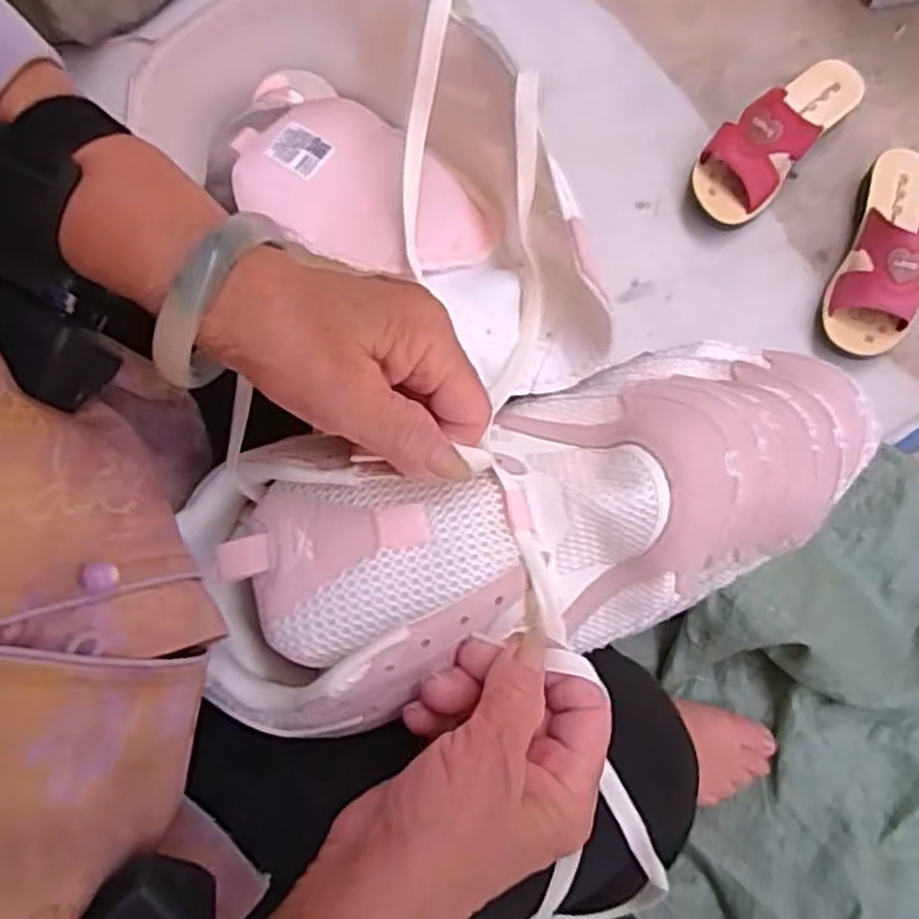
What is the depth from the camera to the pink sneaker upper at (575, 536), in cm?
34.7
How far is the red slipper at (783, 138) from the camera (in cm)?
82.8
